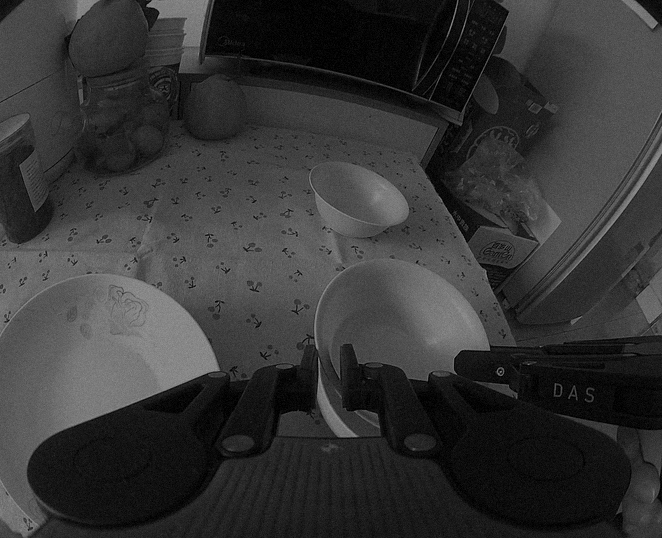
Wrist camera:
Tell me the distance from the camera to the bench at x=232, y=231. 29.6 cm.
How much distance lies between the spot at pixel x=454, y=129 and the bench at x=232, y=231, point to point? 65.9 cm.
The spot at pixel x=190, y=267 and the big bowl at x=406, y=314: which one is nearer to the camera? The big bowl at x=406, y=314.
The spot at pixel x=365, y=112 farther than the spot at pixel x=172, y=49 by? 19.7 cm.
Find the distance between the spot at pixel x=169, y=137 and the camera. 36.7 cm.
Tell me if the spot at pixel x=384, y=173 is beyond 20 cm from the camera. Yes.
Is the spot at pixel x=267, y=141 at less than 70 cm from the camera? Yes.
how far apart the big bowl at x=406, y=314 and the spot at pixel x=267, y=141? 35.7 cm.
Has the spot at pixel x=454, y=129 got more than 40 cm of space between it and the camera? Yes.
